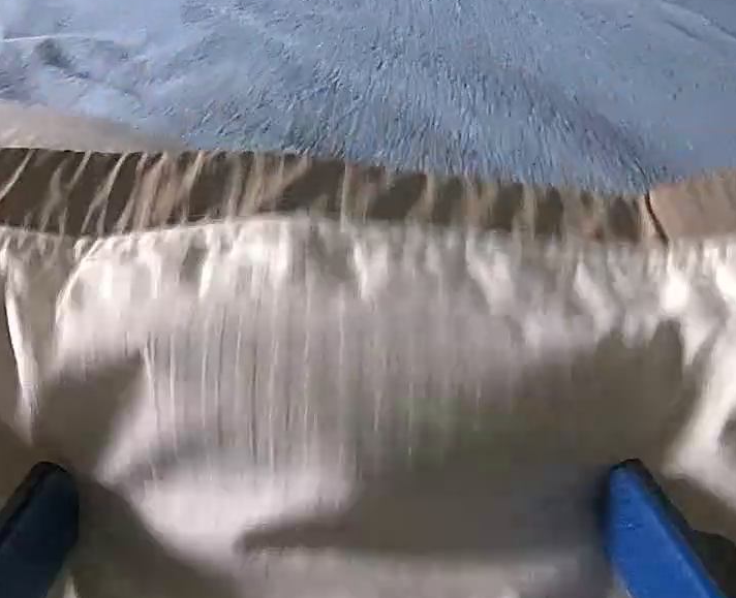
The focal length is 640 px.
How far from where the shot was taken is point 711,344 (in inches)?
4.42

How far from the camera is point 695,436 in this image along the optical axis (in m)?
0.109

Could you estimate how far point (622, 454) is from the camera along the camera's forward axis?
110 mm

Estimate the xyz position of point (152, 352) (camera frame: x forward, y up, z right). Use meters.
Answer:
(0.103, -0.009, -0.036)

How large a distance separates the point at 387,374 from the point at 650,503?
4.8 centimetres

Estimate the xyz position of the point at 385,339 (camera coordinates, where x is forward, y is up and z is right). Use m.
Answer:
(0.105, -0.007, 0.003)

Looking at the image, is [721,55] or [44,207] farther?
[721,55]

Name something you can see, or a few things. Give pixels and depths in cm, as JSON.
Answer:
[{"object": "blue fleece blanket", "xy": [449, 13], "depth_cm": 28.2}]

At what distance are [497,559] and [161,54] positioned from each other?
30.1 cm

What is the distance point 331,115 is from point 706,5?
0.209m

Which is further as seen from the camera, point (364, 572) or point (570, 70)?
point (570, 70)

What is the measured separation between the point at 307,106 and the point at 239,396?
196mm

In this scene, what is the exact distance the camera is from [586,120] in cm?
24.3

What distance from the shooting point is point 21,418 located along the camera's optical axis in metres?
0.105

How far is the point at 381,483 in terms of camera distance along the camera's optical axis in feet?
0.332

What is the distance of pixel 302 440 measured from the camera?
0.101 m

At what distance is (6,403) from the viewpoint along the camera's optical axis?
0.106m
